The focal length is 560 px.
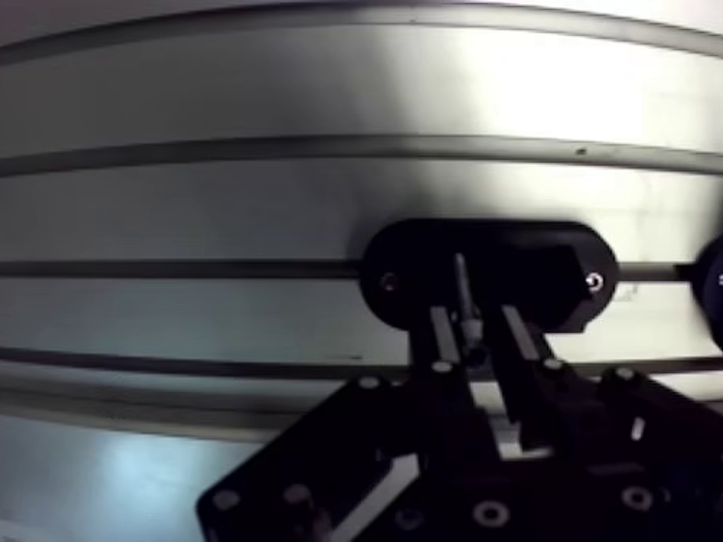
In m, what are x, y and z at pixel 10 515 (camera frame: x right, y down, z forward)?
(-0.237, 0.163, 0.290)

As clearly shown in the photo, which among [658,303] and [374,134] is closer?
[374,134]

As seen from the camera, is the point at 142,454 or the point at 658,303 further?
the point at 142,454

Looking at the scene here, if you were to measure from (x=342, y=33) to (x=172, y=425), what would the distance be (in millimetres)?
190

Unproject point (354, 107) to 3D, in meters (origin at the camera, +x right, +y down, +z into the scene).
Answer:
(-0.003, -0.059, 0.194)

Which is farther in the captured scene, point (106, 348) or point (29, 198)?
point (106, 348)

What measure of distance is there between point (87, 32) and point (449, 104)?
14.7 centimetres

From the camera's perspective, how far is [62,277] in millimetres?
229

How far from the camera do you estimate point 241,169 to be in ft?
0.673

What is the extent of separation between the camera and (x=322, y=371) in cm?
24.4

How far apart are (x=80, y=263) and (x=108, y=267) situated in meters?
0.016

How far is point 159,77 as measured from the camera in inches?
7.52

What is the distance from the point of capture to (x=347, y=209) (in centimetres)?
21.0

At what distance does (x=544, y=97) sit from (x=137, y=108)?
0.506 ft

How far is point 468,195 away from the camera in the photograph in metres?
0.206

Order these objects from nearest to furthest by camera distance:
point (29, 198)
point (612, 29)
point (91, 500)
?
point (612, 29) < point (29, 198) < point (91, 500)

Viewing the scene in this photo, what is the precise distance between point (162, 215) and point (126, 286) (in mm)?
40

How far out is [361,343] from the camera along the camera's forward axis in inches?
9.21

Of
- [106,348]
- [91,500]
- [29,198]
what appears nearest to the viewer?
[29,198]

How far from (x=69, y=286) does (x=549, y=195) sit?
0.211 metres

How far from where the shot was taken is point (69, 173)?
20.8 cm

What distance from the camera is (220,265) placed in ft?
0.749

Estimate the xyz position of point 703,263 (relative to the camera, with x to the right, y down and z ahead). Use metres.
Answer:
(0.148, -0.004, 0.208)
